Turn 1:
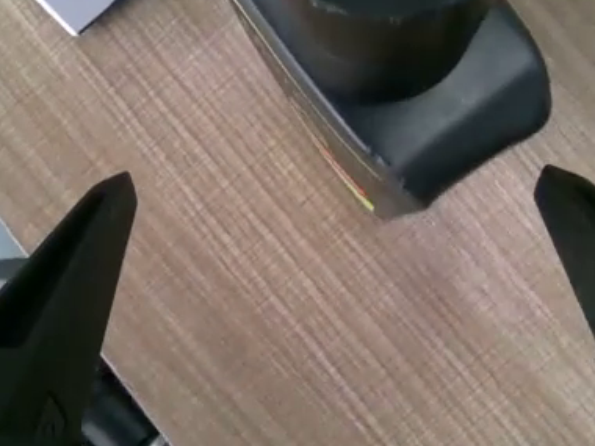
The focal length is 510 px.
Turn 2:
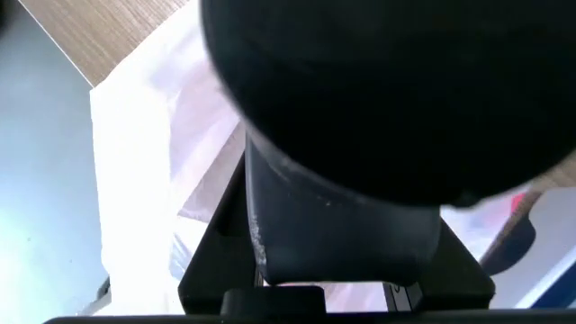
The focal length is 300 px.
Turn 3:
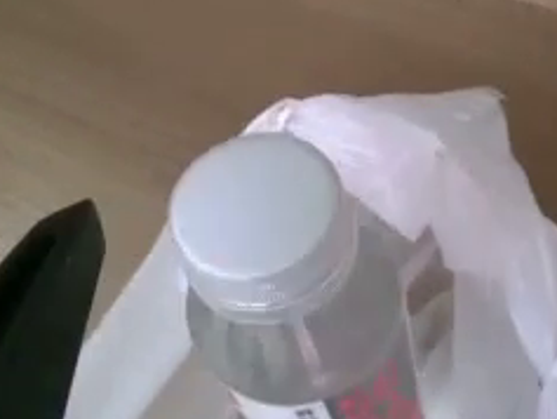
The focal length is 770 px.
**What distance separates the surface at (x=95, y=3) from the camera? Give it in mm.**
approximately 538mm

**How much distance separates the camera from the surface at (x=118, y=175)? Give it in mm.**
approximately 439mm

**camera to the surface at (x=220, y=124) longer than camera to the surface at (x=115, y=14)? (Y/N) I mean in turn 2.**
N

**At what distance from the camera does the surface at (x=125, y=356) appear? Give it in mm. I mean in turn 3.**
approximately 303mm

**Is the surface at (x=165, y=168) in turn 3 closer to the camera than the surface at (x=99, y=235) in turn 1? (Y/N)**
N

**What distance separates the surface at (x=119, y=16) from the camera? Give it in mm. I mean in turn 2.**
approximately 276mm

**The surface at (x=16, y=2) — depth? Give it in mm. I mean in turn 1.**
approximately 205mm

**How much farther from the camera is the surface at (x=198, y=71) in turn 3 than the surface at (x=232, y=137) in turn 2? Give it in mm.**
257mm

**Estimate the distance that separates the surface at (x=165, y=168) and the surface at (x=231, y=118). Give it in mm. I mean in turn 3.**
approximately 48mm

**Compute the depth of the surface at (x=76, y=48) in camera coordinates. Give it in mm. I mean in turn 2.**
approximately 274mm

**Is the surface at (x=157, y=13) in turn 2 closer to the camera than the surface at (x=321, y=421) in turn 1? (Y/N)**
N

